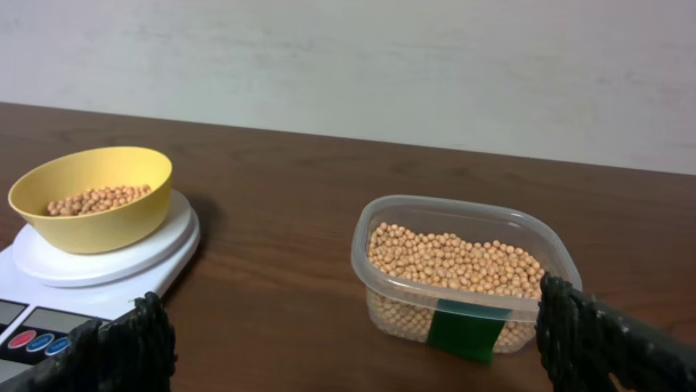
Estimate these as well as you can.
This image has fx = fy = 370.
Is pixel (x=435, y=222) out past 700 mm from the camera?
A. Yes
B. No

B

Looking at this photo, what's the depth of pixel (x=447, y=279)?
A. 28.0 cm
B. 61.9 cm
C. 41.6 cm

A

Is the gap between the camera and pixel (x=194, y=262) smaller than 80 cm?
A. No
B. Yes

B

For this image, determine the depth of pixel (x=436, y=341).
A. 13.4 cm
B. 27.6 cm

B

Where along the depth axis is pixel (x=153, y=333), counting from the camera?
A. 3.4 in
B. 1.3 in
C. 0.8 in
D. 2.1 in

A

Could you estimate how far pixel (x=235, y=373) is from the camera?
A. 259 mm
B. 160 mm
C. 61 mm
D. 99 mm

A

